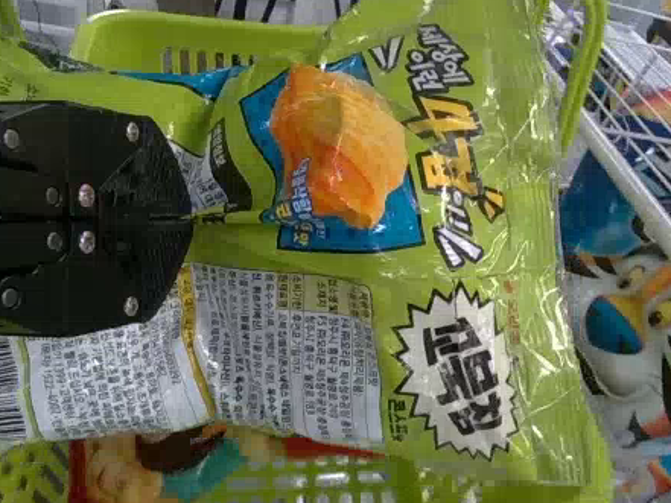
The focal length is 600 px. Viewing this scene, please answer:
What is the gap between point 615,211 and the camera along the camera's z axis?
18.57 inches

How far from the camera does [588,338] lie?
0.467m

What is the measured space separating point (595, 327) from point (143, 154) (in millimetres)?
411

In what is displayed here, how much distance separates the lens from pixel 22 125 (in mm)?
114

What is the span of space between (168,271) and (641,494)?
0.470 metres

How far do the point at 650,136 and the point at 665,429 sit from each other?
0.224 meters

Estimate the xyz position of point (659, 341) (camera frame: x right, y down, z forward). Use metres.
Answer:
(0.237, 0.066, 0.422)

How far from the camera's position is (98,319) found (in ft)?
0.454

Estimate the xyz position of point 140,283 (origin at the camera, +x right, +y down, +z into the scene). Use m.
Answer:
(-0.047, 0.008, 0.153)

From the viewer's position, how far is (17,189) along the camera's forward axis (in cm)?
11.3

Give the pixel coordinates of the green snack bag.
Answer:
(499, 181)

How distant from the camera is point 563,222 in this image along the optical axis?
0.529 m

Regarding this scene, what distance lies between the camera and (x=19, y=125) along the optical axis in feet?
0.371

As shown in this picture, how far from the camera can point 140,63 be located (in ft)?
1.245
